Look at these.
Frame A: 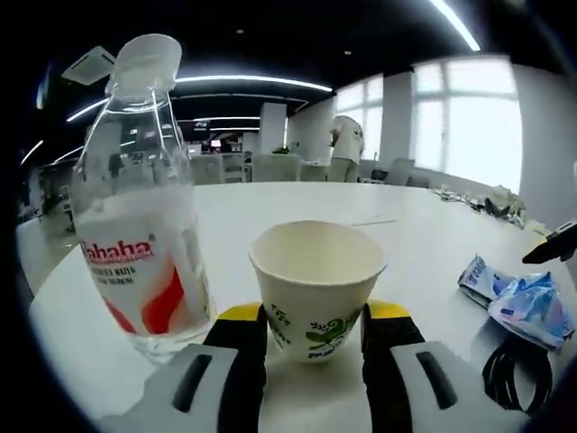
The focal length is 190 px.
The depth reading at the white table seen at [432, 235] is 35 centimeters.
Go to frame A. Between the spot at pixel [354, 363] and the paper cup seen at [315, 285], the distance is 9 centimeters.
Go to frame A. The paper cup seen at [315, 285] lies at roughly 7 centimeters from the camera.
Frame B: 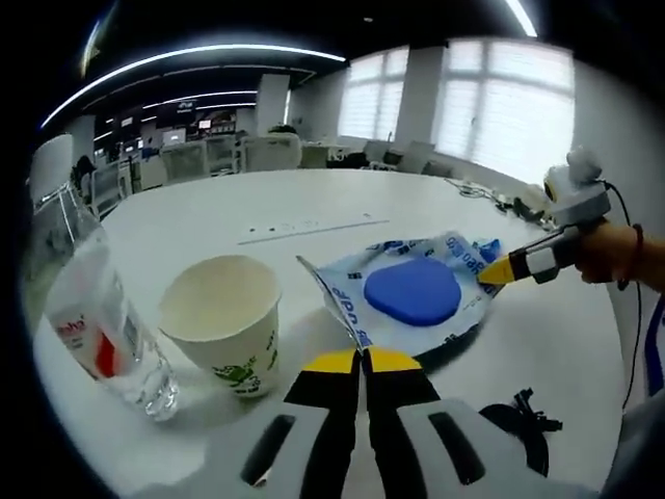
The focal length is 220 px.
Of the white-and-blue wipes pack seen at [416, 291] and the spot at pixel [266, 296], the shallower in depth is the spot at pixel [266, 296].
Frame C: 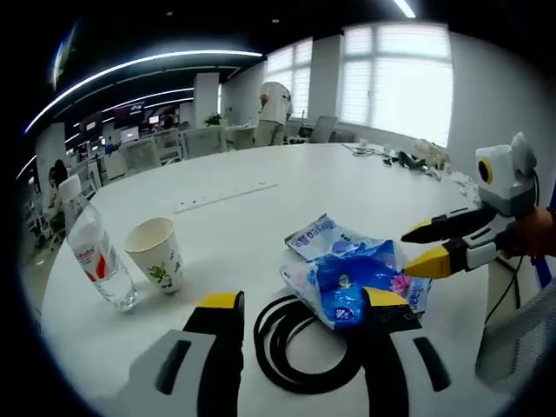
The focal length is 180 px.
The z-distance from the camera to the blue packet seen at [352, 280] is 18 centimeters.
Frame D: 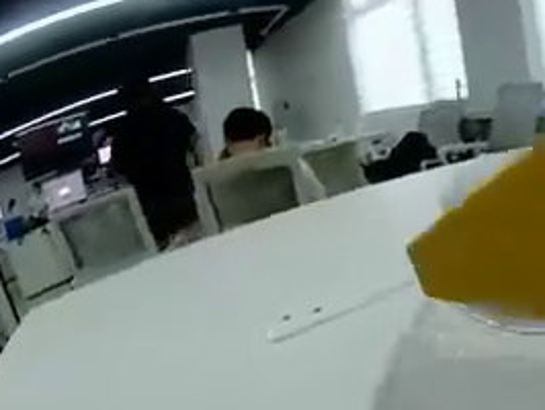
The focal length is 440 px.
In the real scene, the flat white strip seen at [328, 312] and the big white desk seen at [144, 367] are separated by 21 centimeters, point to point.
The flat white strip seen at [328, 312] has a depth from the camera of 44 centimeters.
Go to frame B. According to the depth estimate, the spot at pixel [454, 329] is 17 centimeters from the camera.
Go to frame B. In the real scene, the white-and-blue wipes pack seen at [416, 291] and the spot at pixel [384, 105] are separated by 377 centimeters, point to point.
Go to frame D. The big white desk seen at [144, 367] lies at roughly 44 centimeters from the camera.
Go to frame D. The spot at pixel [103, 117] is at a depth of 578 centimeters.
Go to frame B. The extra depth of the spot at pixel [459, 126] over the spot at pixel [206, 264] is 194 centimeters.
